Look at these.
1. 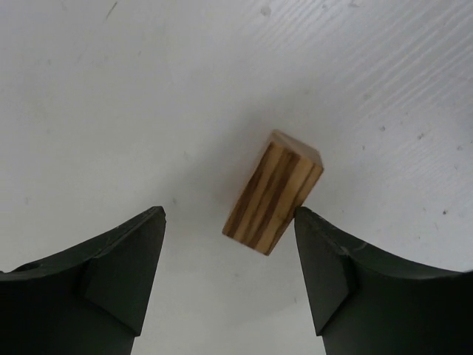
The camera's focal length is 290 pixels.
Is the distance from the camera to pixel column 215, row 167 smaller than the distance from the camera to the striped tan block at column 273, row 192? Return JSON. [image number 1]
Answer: {"result": false}
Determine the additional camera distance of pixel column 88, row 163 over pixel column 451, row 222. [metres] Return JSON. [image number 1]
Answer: {"result_m": 0.025}
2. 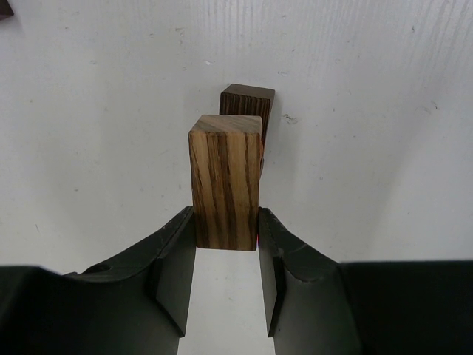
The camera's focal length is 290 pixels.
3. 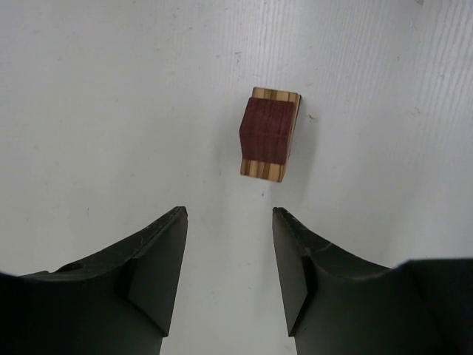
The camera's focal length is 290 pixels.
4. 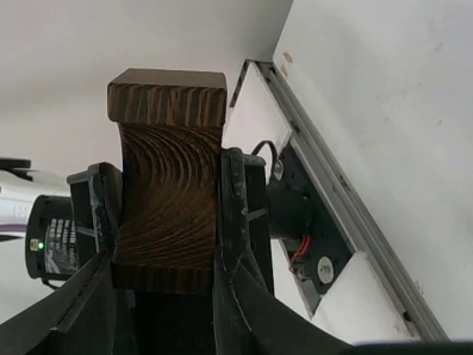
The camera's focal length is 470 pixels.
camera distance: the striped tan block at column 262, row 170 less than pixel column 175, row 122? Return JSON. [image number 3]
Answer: {"result": true}
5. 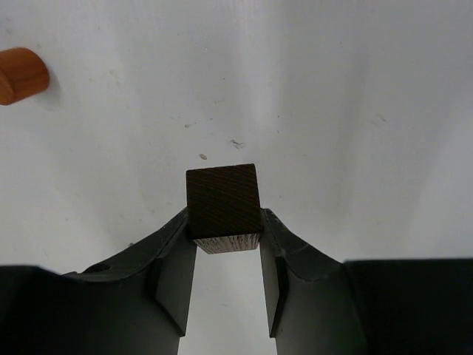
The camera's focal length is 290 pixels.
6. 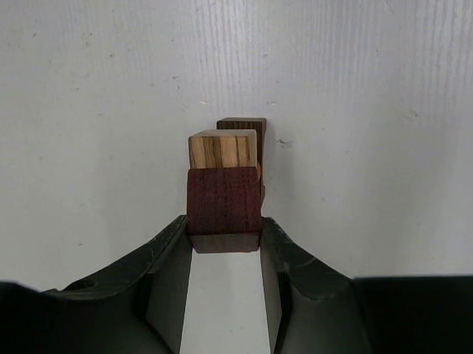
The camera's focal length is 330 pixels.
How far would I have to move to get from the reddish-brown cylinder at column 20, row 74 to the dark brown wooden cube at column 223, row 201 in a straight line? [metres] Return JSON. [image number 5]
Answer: {"result_m": 0.158}
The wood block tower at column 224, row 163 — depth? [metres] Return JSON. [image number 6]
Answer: {"result_m": 0.152}
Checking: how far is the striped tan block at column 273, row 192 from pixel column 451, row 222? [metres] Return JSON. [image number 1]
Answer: {"result_m": 0.108}
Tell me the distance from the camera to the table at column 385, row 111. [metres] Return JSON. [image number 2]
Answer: {"result_m": 0.181}
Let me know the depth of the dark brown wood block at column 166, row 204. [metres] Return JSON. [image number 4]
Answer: {"result_m": 0.140}
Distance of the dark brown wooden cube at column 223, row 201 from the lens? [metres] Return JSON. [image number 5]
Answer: {"result_m": 0.119}
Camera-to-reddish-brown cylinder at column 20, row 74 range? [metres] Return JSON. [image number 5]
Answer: {"result_m": 0.176}
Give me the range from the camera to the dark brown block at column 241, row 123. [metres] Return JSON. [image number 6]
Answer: {"result_m": 0.206}
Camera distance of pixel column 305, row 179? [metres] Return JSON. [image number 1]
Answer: {"result_m": 0.140}
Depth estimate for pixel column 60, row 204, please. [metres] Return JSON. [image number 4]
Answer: {"result_m": 0.295}
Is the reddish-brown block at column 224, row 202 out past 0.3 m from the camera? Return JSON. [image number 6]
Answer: {"result": false}
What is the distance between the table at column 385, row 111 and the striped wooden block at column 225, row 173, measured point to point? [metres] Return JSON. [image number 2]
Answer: {"result_m": 0.120}
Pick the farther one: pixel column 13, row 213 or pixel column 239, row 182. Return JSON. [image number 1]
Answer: {"result": "pixel column 13, row 213"}
